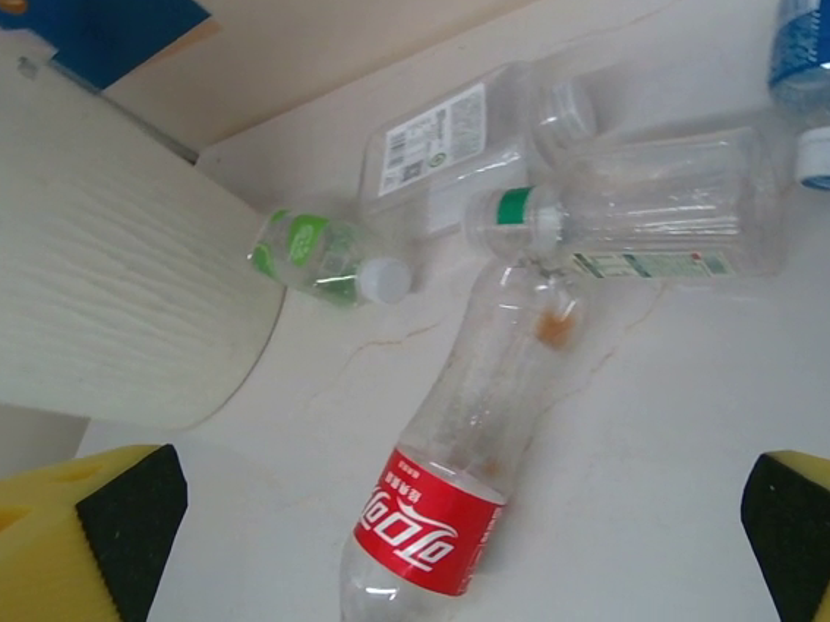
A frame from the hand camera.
[request] What's the along-axis gap between the gripper tips and the white label at pixel (447, 135)? (in cm) Tell me briefly.
[reply] That'd be 30.8 cm.
[request] Q: lateral offset of the white label at pixel (447, 135) from the end effector's fingertips. (in cm) Tell me briefly.
[reply] Probably 1.0 cm to the left.
